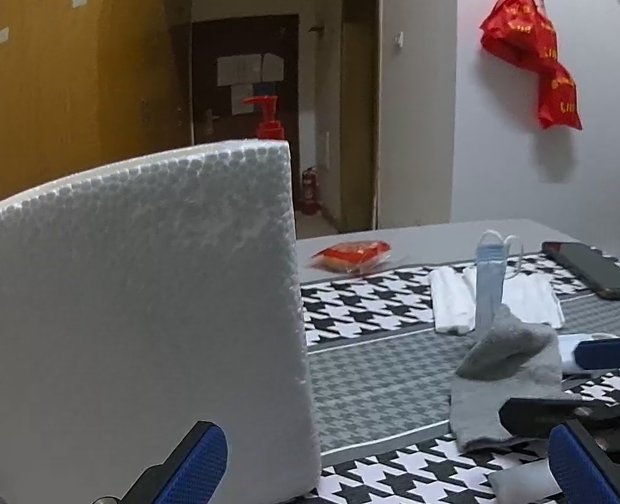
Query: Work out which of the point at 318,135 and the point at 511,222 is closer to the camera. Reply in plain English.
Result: Of the point at 318,135 and the point at 511,222, nearest the camera position is the point at 511,222.
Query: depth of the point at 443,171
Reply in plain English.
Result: Along the camera's viewing axis, the point at 443,171 is 1.43 m out.
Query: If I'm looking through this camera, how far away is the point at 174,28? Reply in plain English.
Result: Relative to the camera, the point at 174,28 sits at a depth of 2.51 m.
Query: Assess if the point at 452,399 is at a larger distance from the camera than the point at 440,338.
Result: no
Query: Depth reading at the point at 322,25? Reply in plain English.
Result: The photo places the point at 322,25 at a depth of 3.09 m.
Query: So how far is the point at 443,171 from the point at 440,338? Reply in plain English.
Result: The 3D distance between the point at 443,171 and the point at 440,338 comes to 1.27 m.
